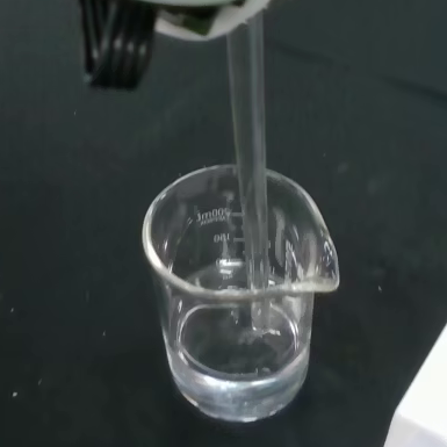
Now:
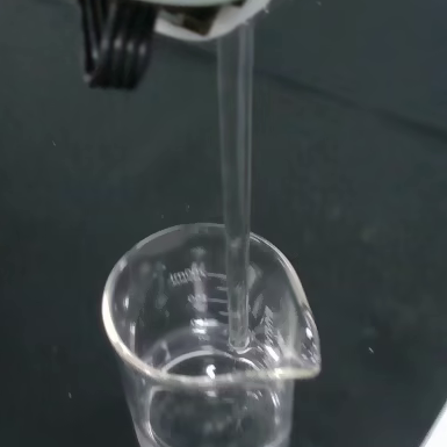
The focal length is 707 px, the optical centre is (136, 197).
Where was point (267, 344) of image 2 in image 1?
[287, 277]
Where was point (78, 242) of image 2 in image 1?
[103, 200]
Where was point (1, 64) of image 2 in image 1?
[20, 40]
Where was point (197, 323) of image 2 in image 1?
[222, 263]
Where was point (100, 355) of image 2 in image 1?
[129, 299]
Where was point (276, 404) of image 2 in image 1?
[295, 332]
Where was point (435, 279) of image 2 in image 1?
[437, 224]
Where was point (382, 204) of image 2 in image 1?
[386, 160]
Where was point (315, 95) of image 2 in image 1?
[320, 63]
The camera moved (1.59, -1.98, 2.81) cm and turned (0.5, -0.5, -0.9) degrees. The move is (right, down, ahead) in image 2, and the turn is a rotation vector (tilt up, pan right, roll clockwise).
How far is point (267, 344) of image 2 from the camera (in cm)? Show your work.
In image 1: (287, 277)
Lens distortion: small
Without the rotation = (287, 277) rotated by (-0.5, 0.5, 0.9) degrees = (292, 286)
Disparity in y = 286 - 344 = -58 px
Pixels from centre = 286 - 197 = 89 px
Depth = (focal length * move down - pixels from centre * move ahead) / disparity = (707 * (-1.98) - 89 * 2.81) / (-58) = (-1399.86 - 250.09) / (-58) = -1649.95 / (-58) = 28.4 cm
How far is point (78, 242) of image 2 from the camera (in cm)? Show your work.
In image 1: (103, 200)
Lens distortion: small
Without the rotation = (103, 200) rotated by (-0.5, 0.5, 0.9) degrees = (109, 206)
Disparity in y = 206 - 242 = -36 px
Pixels from centre = 206 - 197 = 9 px
Depth = (focal length * move down - pixels from centre * move ahead) / disparity = (707 * (-1.98) - 9 * 2.81) / (-36) = (-1399.86 - 25.29) / (-36) = -1425.15 / (-36) = 39.6 cm
